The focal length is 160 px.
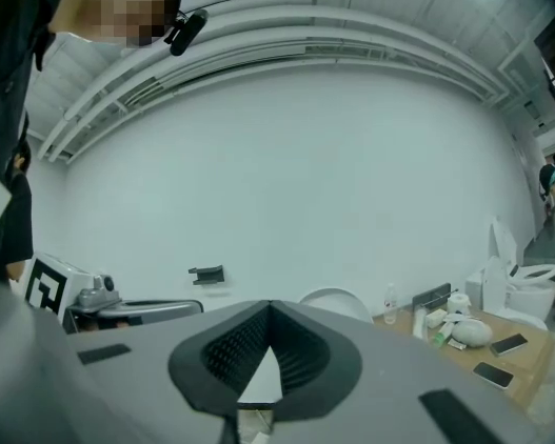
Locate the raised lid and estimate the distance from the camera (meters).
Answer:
(336, 301), 0.587 meters

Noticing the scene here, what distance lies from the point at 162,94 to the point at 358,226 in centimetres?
189.6

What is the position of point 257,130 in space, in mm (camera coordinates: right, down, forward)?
(-129, -599, 958)

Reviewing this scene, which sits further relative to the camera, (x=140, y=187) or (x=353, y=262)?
(x=140, y=187)

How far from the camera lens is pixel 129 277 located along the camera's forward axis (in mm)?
884

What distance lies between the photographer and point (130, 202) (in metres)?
0.95

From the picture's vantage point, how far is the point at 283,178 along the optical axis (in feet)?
2.96

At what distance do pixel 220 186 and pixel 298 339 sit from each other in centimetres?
96.2

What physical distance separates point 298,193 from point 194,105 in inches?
44.12

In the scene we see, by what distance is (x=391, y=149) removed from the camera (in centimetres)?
89.6

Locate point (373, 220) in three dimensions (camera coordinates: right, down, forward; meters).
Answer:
(0.553, -0.010, 0.842)

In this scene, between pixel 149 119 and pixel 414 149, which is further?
pixel 149 119

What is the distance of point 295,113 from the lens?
3.163 feet

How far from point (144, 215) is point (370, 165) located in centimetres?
155.2

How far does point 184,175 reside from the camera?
94.7 centimetres

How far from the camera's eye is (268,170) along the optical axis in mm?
915

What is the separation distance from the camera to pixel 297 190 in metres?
0.89
